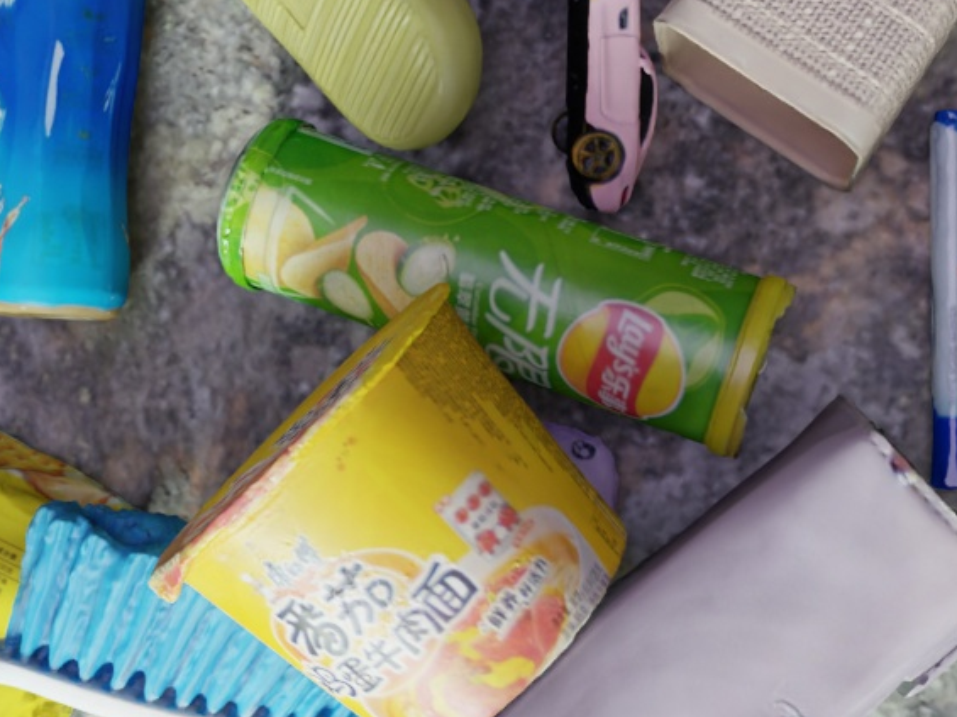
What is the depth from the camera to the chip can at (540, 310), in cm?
60.4
